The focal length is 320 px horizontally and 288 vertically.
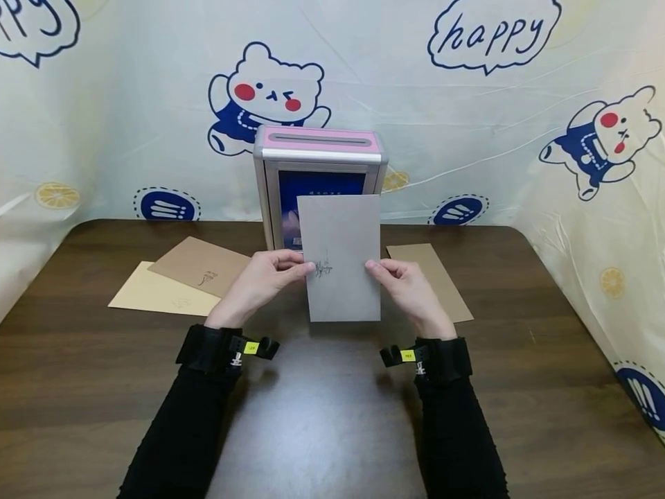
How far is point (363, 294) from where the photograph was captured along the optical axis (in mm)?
489

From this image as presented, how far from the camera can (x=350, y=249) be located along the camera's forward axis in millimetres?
466

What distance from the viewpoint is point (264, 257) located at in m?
0.457

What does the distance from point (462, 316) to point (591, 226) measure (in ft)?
1.014

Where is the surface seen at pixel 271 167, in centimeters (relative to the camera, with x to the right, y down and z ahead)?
(-8.9, -13.5, 48.8)

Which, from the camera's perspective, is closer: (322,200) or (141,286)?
(322,200)

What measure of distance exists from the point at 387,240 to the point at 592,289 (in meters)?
0.419

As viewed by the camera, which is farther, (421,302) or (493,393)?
(493,393)

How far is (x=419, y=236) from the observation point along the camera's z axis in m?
0.782

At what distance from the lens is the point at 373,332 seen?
1.898 feet

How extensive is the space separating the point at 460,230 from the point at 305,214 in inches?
20.53

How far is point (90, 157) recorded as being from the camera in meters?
0.615

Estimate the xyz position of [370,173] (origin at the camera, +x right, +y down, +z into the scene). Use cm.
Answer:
(6.1, -13.4, 50.5)

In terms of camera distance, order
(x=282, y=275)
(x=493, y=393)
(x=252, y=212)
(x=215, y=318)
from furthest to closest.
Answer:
1. (x=252, y=212)
2. (x=493, y=393)
3. (x=282, y=275)
4. (x=215, y=318)

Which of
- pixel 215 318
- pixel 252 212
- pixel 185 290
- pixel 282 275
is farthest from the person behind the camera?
pixel 252 212

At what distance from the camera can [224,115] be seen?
0.545 m

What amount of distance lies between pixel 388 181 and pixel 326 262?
284 millimetres

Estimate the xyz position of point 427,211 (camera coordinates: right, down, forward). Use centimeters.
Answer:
(22.5, -10.2, 75.1)

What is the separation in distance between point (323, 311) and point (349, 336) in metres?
0.100

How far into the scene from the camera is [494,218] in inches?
30.73

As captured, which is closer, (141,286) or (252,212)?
(141,286)

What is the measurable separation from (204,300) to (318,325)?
0.207m

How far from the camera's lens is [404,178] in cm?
65.9
